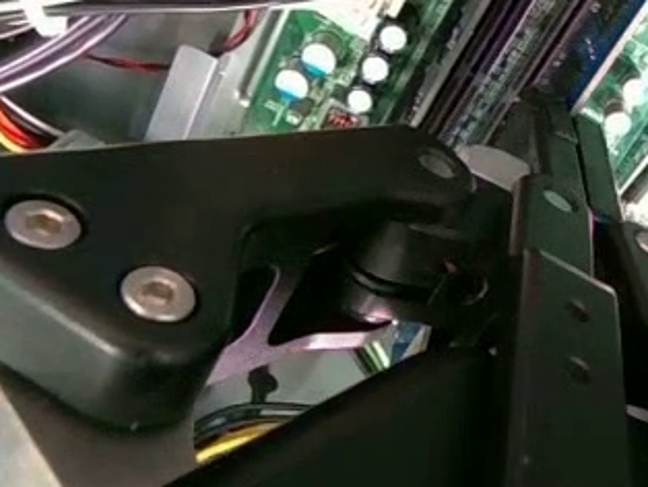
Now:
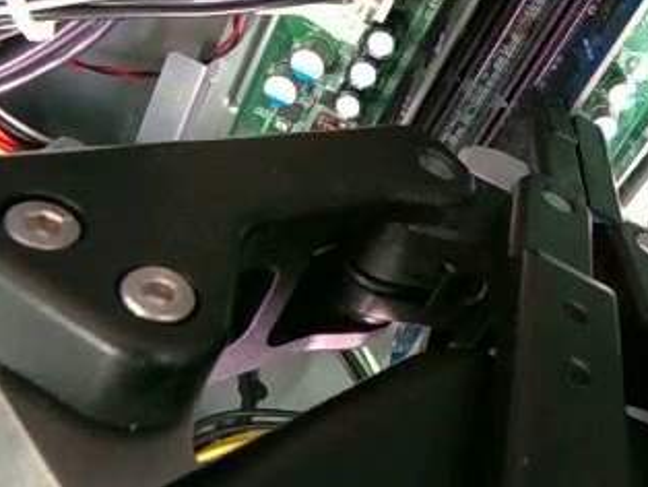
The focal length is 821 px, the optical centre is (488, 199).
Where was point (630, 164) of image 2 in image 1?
[643, 159]
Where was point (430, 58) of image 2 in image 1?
[443, 53]
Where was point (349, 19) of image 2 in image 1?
[362, 14]
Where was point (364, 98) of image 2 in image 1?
[375, 92]
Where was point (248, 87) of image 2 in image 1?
[259, 81]
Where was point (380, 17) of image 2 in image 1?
[393, 11]
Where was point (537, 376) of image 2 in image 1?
on the gripper
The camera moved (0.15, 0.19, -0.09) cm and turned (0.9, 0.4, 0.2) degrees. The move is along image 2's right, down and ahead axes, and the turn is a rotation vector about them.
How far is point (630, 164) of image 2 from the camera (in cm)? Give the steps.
Match in image 1: (643, 159)
Lens distortion: small
Without the rotation = (643, 159) rotated by (-0.9, -0.4, -0.2) degrees = (637, 171)
Shift in x = 637 − 630 = 7 px, too small to triangulate
Depth by eye ≈ 20.4 cm
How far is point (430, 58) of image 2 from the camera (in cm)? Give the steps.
Match in image 1: (443, 53)
Lens distortion: small
Without the rotation = (443, 53) rotated by (-0.9, -0.4, -0.2) degrees = (437, 66)
Shift in y = 66 − 58 = 8 px, too small to triangulate
Depth by eye ≈ 18.4 cm
